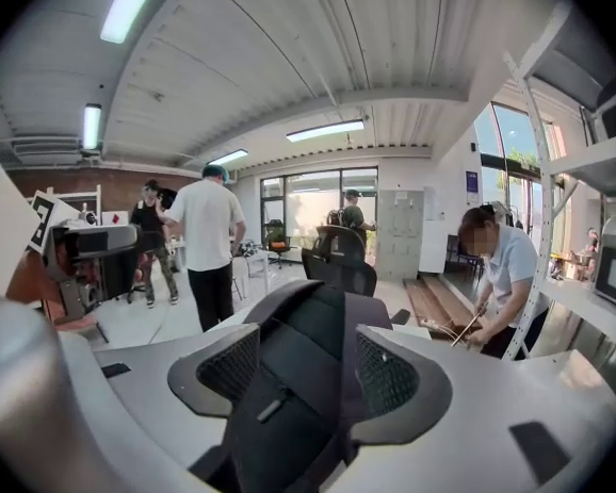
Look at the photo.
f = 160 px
I need to know: is the spot at (431, 211) nearer the camera than the spot at (338, 241) is? Answer in JSON.
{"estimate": false}

What is the distance between the camera and the spot at (362, 117) in feet? Roughly is fine. Answer in JSON.
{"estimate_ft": 7}

Give me the range from the camera to the spot at (424, 148). Answer in feet. Roughly is fine. Answer in JSON.
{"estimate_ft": 9}

I'd like to know how much farther the spot at (190, 151) is than the spot at (265, 121) from where the camera is. Answer in feet. Roughly is fine. Answer in JSON.
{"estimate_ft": 3}

Q: distance between the spot at (265, 121) and the spot at (431, 211) in feet? Roughly is fine. Answer in JSON.
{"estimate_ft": 11}

How far into the scene is the spot at (281, 142), counting from the camera in feet? Roughly is fine. Answer in JSON.
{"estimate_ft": 11}

Could you work out the distance between the spot at (362, 117) and the spot at (190, 151) in feet? Roughly is fine. Answer in JSON.
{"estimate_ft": 13}

